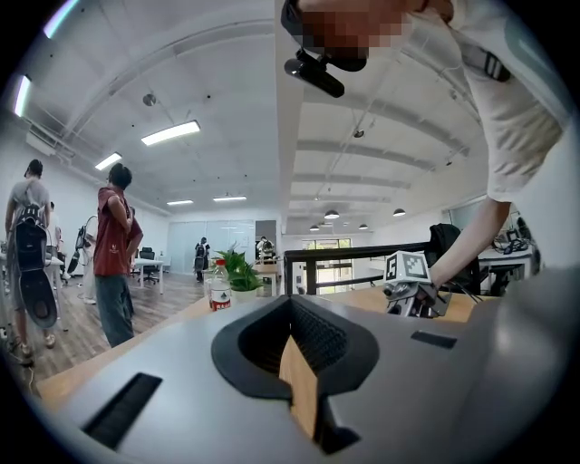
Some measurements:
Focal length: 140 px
The distance between the lens and the spot at pixel (229, 194) is 5.8 m.
A straight line from the spot at pixel (367, 194) to the spot at pixel (381, 250) would be 6.0 m long.
The extra depth of the spot at pixel (208, 191) over the spot at pixel (188, 171) is 1.5 m.
The spot at pixel (381, 250) has a depth from the camera of 1.0 m.
From the viewpoint of this photo, the spot at pixel (189, 198) is 5.6 m away.
The spot at pixel (188, 171) lies at a distance from the spot at pixel (208, 191) of about 1.5 m.
